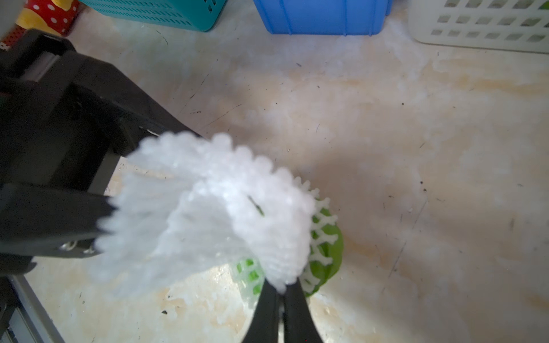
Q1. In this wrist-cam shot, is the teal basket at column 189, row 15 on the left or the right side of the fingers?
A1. Left.

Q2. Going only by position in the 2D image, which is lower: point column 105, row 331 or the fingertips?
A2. In the 2D image, point column 105, row 331 appears lower than the fingertips.

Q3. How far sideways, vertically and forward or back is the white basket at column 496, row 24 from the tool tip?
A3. 14.3 cm to the right, 11.1 cm up and 9.0 cm forward in the gripper frame.

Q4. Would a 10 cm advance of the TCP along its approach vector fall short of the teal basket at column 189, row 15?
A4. yes

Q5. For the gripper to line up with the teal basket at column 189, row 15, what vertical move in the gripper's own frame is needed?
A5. The teal basket at column 189, row 15 is 13.8 cm up.

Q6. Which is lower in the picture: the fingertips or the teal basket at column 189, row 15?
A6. The fingertips are lower in the picture.

